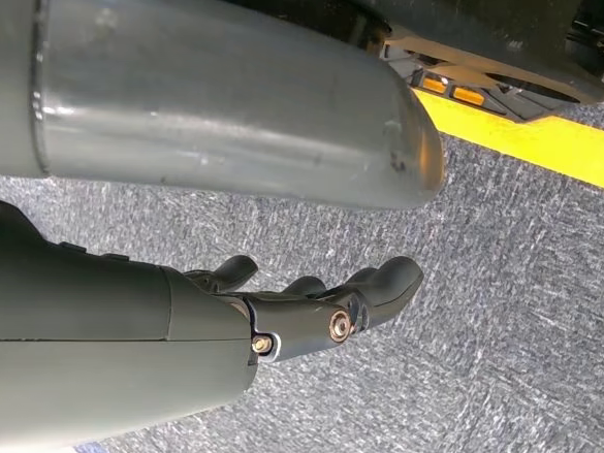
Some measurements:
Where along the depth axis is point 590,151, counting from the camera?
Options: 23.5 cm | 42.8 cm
42.8 cm
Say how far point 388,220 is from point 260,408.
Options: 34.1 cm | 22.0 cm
34.1 cm
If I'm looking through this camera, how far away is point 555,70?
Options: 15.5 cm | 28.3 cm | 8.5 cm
15.5 cm
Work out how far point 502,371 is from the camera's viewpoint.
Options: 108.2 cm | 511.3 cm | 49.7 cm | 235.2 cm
49.7 cm
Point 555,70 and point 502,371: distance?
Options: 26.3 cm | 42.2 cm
42.2 cm
